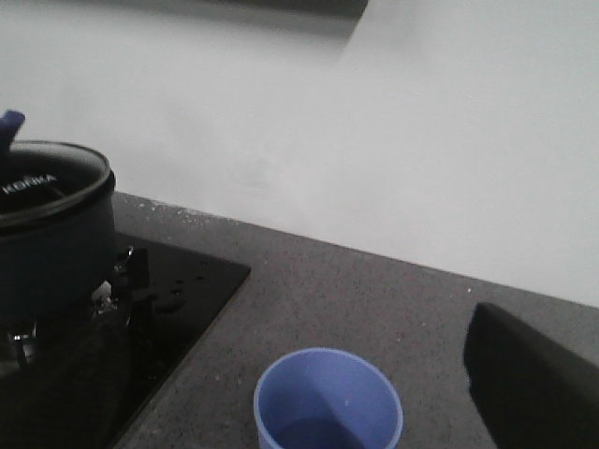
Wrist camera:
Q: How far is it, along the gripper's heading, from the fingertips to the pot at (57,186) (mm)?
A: 242 mm.
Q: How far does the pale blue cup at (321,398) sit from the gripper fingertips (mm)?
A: 203 mm.
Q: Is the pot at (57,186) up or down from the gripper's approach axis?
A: Down.
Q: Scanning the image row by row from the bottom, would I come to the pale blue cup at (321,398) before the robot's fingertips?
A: Yes.
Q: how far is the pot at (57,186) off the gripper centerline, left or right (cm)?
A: Left: 18.5 cm.
